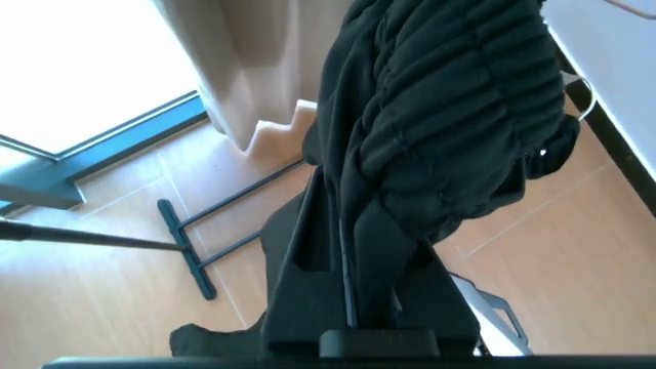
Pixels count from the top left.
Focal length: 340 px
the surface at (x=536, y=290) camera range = 4.1 feet
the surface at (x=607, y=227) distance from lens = 4.3 feet
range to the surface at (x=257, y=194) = 4.1 feet
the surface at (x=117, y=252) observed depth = 3.8 feet
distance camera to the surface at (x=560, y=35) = 4.6 feet
